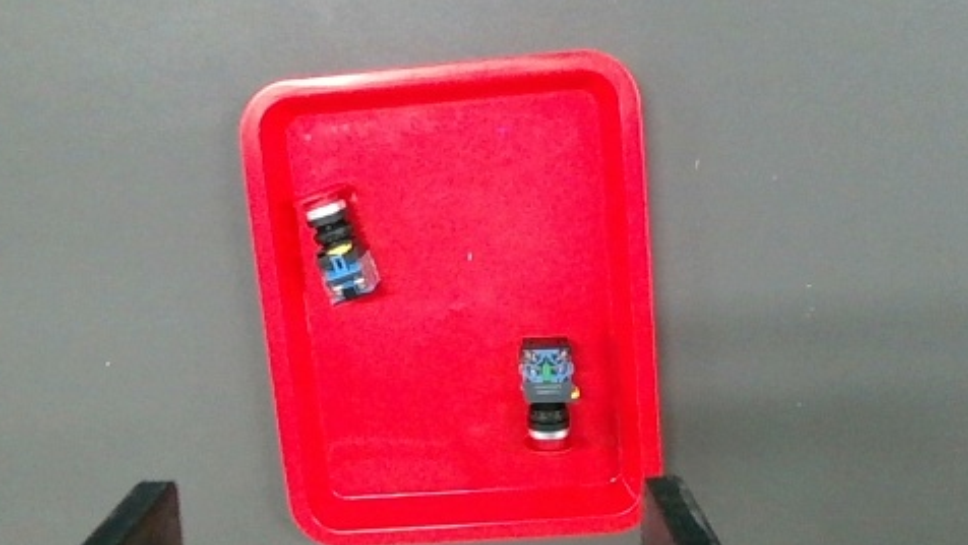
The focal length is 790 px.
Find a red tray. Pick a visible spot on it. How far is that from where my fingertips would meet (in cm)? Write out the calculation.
Where the fingertips would meet: at (414, 530), depth ≈ 16.4 cm
Red tray: at (491, 184), depth ≈ 54.9 cm
Ahead = object depth − fingertip depth = 54.9 − 16.4 = 38.5 cm
Right of the fingertips ≈ 2.9 cm
Down from the fingertips ≈ -9.6 cm
Distance = √(ahead² + right² + down²) = √(38.5² + 2.9² + (-9.6)²) = 39.8 cm
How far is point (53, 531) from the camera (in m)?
0.608
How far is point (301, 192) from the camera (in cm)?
55.7
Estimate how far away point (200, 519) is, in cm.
60.0
